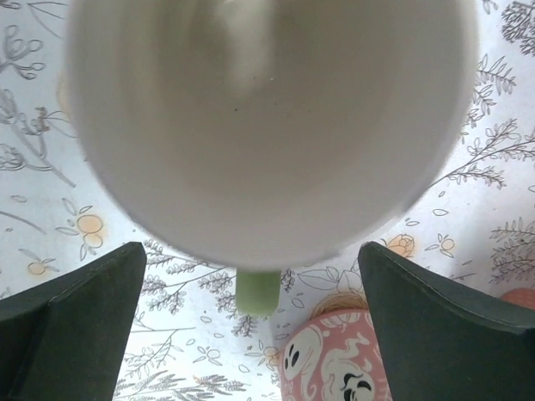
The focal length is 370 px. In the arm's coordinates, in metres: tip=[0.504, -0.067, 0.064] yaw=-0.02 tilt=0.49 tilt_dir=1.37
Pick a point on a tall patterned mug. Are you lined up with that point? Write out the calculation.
Tall patterned mug: at (269, 100)
Spot straight below the gripper: (254, 244)
Offset right in the picture ≈ 0.011 m
Offset up in the picture ≈ 0.050 m
Picture right, in the arm's axes = (cos(yaw), sin(yaw)) = (cos(-0.02), sin(-0.02)) = (1.000, -0.020)
Picture up, in the arm's axes = (-sin(yaw), cos(yaw)) = (0.020, 1.000)
Move = offset right × picture right + offset up × picture up = 0.011 × (1.000, -0.020) + 0.050 × (0.020, 1.000) = (0.012, 0.050) m
Goal = tip + move = (0.504, -0.067) + (0.012, 0.050) = (0.516, -0.017) m
Distance to move = √(0.012² + 0.050²) = 0.051 m
Lined up (within 0.02 m)? 0.051 ≥ 0.02, so no
